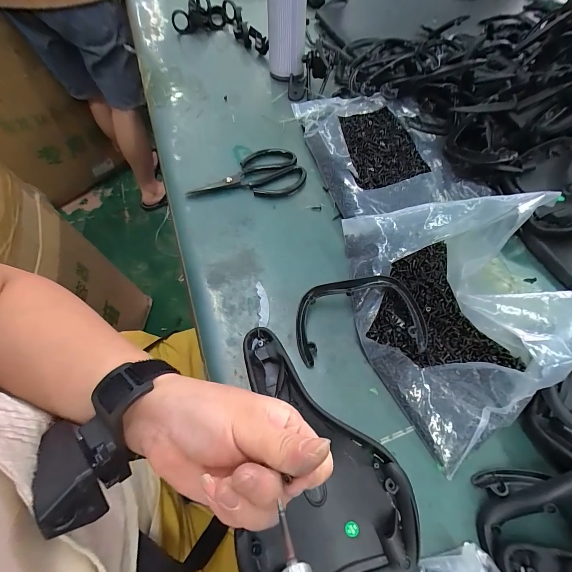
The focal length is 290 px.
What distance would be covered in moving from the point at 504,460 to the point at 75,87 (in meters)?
1.41

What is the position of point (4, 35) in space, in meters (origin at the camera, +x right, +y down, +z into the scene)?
(-0.799, -0.710, 0.834)

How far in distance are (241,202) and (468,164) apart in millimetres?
313

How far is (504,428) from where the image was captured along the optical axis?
0.28m

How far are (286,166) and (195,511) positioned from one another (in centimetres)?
50.8

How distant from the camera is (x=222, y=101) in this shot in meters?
0.55

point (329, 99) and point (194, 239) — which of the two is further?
point (329, 99)

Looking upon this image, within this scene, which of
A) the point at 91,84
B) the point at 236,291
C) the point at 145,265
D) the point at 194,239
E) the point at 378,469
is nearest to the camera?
the point at 378,469

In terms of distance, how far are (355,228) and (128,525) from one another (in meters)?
0.37

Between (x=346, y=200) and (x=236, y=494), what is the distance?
356mm

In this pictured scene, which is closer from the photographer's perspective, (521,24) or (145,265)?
(521,24)

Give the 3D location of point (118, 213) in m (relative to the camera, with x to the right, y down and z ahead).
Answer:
(-0.740, -0.318, 1.294)

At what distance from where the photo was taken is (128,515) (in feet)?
0.81

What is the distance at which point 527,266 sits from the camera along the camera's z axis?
37.6 centimetres

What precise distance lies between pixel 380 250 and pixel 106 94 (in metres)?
1.10

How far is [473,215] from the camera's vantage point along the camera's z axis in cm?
32.1

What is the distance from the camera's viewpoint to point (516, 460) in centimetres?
26.9

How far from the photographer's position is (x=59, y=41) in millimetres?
826

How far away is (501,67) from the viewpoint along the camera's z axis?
49.2 cm

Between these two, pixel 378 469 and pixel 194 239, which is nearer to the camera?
pixel 378 469

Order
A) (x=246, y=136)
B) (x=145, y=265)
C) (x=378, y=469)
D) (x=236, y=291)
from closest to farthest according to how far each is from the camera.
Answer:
(x=378, y=469), (x=236, y=291), (x=246, y=136), (x=145, y=265)

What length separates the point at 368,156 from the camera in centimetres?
42.4

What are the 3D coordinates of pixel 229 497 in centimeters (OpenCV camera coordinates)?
(-2.9, 10.8, 15.0)
